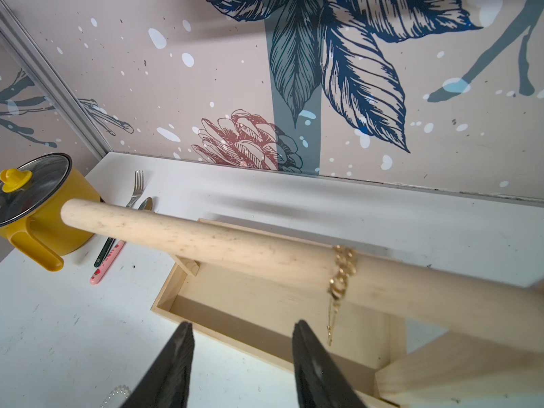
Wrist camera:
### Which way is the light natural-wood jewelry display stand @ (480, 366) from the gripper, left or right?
right

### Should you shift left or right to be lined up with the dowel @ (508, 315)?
right

